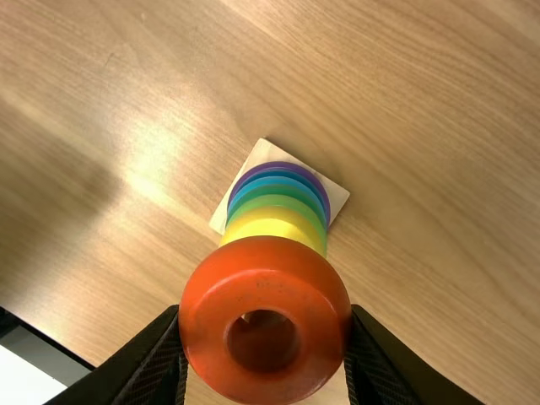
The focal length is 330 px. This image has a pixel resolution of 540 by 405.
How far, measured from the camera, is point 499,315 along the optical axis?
0.946 ft

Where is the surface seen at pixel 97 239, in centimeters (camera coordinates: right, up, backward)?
(-15.1, -3.2, -29.4)

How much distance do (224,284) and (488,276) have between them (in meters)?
0.289

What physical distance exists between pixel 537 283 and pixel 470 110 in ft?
0.535

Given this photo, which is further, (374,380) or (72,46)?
(72,46)

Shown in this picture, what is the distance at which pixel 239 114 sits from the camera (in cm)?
26.8

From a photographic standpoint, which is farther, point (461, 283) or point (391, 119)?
point (461, 283)

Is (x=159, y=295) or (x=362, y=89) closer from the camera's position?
(x=362, y=89)

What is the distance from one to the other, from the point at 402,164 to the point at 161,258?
22.3 cm

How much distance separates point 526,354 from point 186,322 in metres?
0.347

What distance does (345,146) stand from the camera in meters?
0.269

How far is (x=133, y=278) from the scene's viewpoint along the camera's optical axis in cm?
29.8

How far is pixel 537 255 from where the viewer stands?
0.277 m

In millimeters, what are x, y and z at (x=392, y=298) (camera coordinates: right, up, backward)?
(114, -84, -290)

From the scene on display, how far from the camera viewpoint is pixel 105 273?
11.78 inches

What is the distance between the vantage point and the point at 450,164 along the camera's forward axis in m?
0.267

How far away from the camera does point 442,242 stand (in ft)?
0.916
